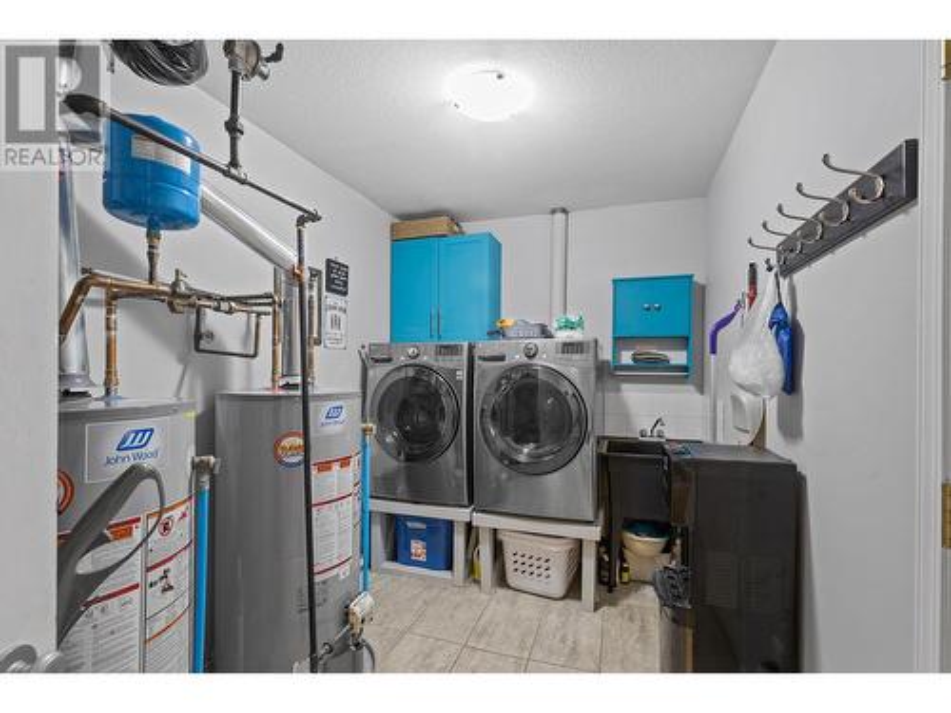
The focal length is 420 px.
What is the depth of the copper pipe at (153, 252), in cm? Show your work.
Edges: (153, 228), (153, 284)
Physical span ≈ 16.7 cm
Span in pixels = 284 − 228 = 56 px
Distance = focal length × physical span / span in pixels = 420 × 16.7 / 56 = 125.2 cm
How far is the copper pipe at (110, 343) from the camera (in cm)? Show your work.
Edges: (111, 290), (110, 397)
Physical span ≈ 30.9 cm
Span in pixels = √((111 − 110)² + (397 − 290)²) = 107 px
Distance = focal length × physical span / span in pixels = 420 × 30.9 / 107 = 121.3 cm
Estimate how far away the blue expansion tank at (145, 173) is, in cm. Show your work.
Edges: (152, 115), (152, 229)
Physical span ≈ 29.3 cm
Span in pixels = 229 − 115 = 114 px
Distance = focal length × physical span / span in pixels = 420 × 29.3 / 114 = 107.9 cm
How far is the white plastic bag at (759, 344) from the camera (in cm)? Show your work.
Edges: (767, 274), (776, 396)
Physical span ≈ 40.1 cm
Span in pixels = √((776 − 767)² + (396 − 274)²) = 122 px
Distance = focal length × physical span / span in pixels = 420 × 40.1 / 122 = 138.0 cm
